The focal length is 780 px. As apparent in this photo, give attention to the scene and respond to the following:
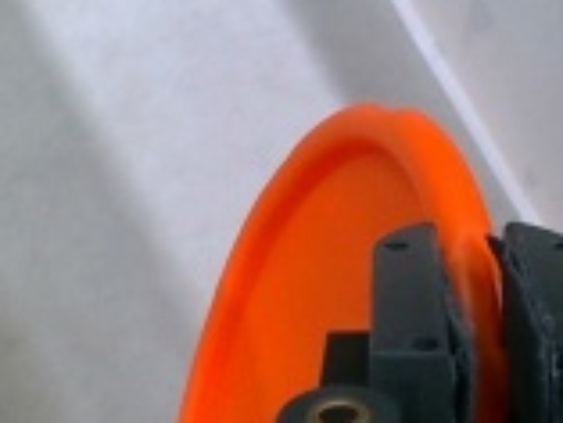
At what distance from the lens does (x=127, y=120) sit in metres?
0.384

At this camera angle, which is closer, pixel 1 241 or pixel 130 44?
pixel 1 241

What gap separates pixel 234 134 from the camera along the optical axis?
389 mm

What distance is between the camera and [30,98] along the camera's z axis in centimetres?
38.0

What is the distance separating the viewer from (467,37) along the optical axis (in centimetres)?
39.7

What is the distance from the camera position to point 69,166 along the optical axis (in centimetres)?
37.2

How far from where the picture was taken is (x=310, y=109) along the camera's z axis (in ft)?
1.316

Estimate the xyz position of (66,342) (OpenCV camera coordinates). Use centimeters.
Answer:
(-8.8, 5.5, 34.3)

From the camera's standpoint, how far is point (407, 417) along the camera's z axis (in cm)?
7.8

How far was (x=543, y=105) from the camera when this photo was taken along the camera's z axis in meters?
0.367

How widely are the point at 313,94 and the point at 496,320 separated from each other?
0.316 meters

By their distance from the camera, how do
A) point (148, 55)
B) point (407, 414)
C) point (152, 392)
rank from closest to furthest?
point (407, 414) → point (152, 392) → point (148, 55)

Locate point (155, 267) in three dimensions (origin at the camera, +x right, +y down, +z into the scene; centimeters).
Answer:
(-5.4, 2.5, 36.1)

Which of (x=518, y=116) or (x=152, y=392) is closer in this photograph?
(x=152, y=392)

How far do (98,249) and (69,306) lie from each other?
0.028 metres

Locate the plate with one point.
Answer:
(313, 324)

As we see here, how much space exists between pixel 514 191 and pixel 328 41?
12.7cm

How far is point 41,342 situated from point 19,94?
0.380ft
